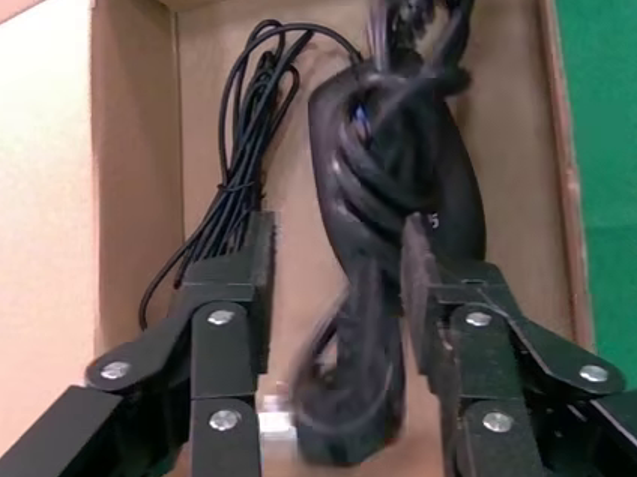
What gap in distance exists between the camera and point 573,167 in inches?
8.49

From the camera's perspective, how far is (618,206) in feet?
0.785

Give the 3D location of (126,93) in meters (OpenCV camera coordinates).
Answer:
(-0.086, -0.065, 0.290)

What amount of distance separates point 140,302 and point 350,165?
0.417 ft

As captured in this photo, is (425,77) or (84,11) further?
(84,11)

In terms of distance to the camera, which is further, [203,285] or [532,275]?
[532,275]

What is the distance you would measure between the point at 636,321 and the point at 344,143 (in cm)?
12.2

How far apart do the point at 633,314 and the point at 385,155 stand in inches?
4.29

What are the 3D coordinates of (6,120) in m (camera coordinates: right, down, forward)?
(-0.157, -0.059, 0.323)

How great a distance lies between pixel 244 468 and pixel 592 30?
22.3 cm

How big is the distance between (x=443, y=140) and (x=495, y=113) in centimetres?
4.8

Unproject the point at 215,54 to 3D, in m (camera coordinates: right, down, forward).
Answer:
(-0.048, -0.087, 0.305)

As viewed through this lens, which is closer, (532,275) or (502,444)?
(502,444)

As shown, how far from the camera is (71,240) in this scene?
0.288m

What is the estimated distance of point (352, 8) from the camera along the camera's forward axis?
0.917ft

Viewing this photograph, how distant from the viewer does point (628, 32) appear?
241 millimetres

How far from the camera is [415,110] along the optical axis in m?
0.210

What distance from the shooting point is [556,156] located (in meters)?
0.244

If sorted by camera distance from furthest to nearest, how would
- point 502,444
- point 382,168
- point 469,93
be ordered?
point 469,93 > point 382,168 > point 502,444

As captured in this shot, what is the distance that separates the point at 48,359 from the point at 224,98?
14.3cm

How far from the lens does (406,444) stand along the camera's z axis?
254 mm

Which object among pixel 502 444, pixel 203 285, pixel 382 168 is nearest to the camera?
pixel 502 444

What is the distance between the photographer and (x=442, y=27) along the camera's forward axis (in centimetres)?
22.4
